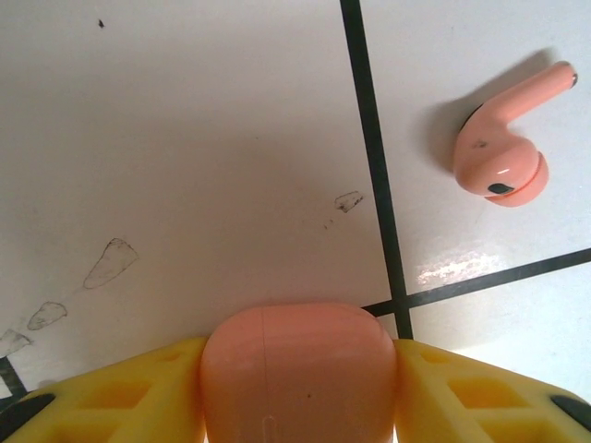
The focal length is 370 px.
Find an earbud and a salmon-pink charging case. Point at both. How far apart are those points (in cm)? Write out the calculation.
Earbud: at (500, 165), depth ~ 7.1 cm
Salmon-pink charging case: at (298, 373), depth ~ 7.5 cm
Gap across the image ~ 5.8 cm
Depth gap = 7.5 - 7.1 = 0.4 cm
Straight-line distance = sqrt(gap across the image**2 + depth gap**2) = sqrt(5.8**2 + 0.4**2) = 5.8 cm
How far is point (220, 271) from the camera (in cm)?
8.7
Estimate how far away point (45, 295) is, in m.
0.085
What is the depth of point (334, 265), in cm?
8.9
